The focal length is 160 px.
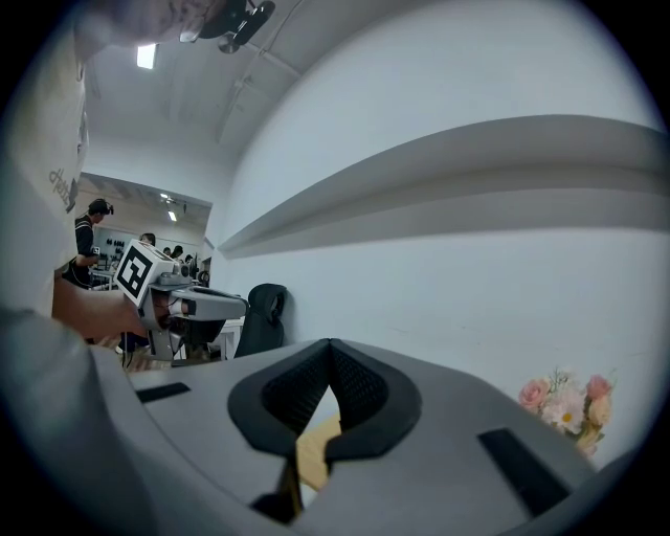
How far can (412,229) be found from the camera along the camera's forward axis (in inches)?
15.89

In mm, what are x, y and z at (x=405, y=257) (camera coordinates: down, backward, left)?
(-18, -409, -194)

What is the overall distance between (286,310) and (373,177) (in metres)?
0.700

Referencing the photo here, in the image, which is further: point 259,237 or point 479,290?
point 259,237

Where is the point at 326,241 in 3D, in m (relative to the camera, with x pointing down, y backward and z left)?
(-0.091, -0.632, 0.033)

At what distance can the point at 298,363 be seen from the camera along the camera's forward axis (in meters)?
0.073

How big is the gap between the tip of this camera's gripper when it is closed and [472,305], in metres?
0.364

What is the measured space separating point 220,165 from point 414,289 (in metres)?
3.055

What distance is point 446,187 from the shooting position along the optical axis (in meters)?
0.347

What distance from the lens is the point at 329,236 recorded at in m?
0.623

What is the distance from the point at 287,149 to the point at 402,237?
724mm

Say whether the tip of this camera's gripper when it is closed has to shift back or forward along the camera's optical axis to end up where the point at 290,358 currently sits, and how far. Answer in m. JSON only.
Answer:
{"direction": "back", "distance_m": 0.029}

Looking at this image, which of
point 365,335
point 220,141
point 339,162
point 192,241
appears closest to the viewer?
point 339,162

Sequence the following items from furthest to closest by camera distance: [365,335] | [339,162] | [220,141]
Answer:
[220,141], [365,335], [339,162]

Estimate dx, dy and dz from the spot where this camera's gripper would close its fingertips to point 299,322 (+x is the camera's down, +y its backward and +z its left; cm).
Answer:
(21.5, -57.6, 14.8)

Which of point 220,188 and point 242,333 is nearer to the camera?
point 242,333

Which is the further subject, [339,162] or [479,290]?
[339,162]

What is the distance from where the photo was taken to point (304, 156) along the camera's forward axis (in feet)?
1.788

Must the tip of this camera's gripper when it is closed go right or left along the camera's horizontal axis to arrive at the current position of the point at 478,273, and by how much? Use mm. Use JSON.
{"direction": "right", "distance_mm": 331}

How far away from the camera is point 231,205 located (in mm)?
1573

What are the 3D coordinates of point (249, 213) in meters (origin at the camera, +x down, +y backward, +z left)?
(-0.326, -0.923, 0.543)

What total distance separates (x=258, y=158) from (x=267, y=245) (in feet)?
2.629

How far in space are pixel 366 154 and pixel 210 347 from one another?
2872 millimetres

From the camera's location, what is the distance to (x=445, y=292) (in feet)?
1.078

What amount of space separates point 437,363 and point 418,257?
0.274 metres

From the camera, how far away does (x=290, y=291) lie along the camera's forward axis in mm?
762

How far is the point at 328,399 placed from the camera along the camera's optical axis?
1.666ft
